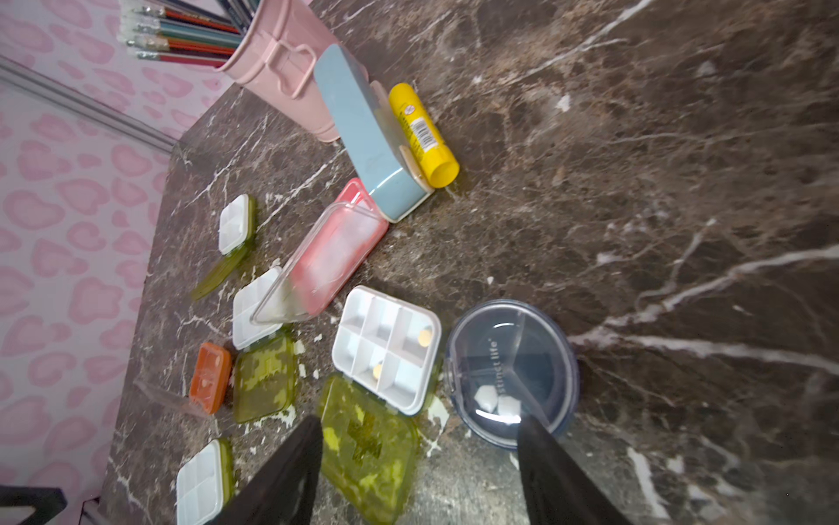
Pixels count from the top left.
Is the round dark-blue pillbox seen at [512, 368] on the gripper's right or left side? right
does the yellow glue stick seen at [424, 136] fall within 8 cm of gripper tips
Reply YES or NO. NO
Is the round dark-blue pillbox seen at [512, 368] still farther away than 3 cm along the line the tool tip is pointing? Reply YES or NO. YES
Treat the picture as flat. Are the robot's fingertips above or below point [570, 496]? above
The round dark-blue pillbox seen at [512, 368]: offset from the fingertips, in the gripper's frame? right 5.2 cm, down 3.3 cm, forward 5.9 cm
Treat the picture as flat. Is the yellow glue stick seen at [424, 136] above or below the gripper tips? above
